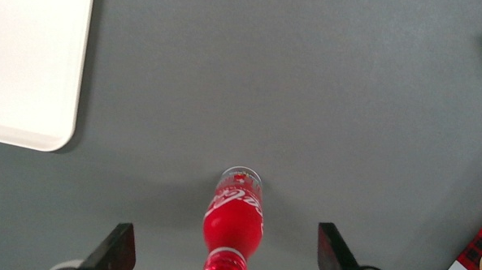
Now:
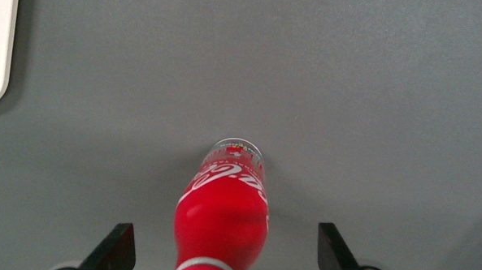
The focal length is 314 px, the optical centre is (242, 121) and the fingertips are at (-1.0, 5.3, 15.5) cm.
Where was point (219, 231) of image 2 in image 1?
[232, 234]
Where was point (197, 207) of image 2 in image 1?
[218, 220]
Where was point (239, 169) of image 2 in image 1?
[243, 193]
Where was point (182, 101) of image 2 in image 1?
[200, 139]
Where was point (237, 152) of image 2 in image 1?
[242, 178]
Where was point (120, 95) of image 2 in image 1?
[155, 132]
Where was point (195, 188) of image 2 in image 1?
[216, 207]
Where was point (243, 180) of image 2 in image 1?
[246, 201]
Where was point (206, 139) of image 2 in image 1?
[218, 167]
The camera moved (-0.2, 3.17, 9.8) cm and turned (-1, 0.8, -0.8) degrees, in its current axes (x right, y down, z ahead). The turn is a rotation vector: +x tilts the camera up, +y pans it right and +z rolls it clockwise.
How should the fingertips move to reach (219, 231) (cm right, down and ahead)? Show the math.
Same point in image 1: (232, 234)
Lens distortion: small
Corrected for the turn = (232, 234) rotated by (1, -0.8, 0.8) degrees = (226, 228)
Shift in x = 226 - 219 = 7 px, too small to triangulate
Estimated depth ≈ 13.9 cm
Right of the camera = (x - centre x) * depth / focal length = (219 - 242) * 13.9 / 314 = -1.0 cm
Down from the camera = (y - centre y) * depth / focal length = (231 - 121) * 13.9 / 314 = 4.9 cm
Offset = (right, down, depth) - fingertips = (-1.0, 4.9, 13.9) - (-1.0, 5.3, 15.5) = (0.0, -0.4, -1.6) cm
Would the fingertips close on that exact spot? yes
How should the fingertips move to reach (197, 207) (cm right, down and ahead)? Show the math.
Same point in image 1: (218, 220)
Lens distortion: small
Corrected for the turn = (218, 220) rotated by (1, -0.8, 0.8) degrees = (212, 214)
Shift in x = 212 - 197 = 15 px
Pixels from centre = 212 - 242 = -30 px
Depth = (focal length * move right - pixels from centre * move ahead) / shift = (314 * (-0.2) - (-30) * 9.8) / 15 = (-62.8 - (-294)) / 15 = 231.2 / 15 = 15.4 cm
Right of the camera = (x - centre x) * depth / focal length = (197 - 242) * 15.4 / 314 = -2.2 cm
Down from the camera = (y - centre y) * depth / focal length = (207 - 121) * 15.4 / 314 = 4.2 cm
Offset = (right, down, depth) - fingertips = (-2.2, 4.2, 15.4) - (-1.0, 5.3, 15.5) = (-1.2, -1.1, -0.1) cm
Would the fingertips close on that exact spot? maybe
